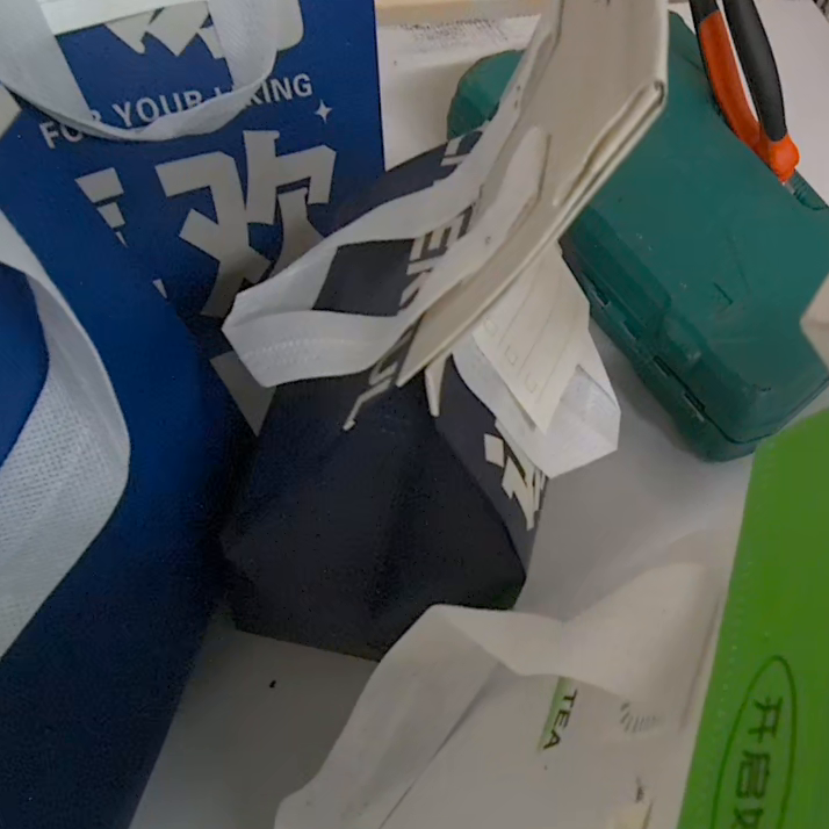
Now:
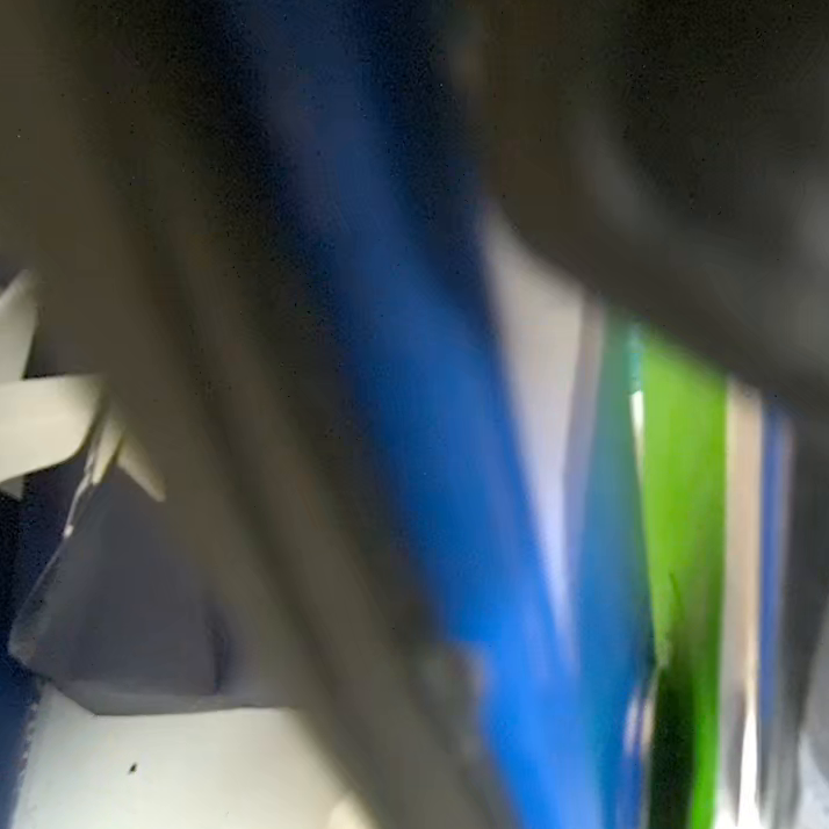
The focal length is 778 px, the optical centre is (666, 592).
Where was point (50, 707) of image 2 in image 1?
[216, 623]
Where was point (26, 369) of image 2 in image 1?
[316, 306]
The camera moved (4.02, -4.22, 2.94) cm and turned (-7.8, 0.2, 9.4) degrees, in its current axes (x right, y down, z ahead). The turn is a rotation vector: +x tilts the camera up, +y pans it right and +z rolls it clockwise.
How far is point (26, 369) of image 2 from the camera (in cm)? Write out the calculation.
In image 1: (316, 306)
Lens distortion: small, but non-square pixels can throw off triangulation
Depth by eye: about 19.8 cm
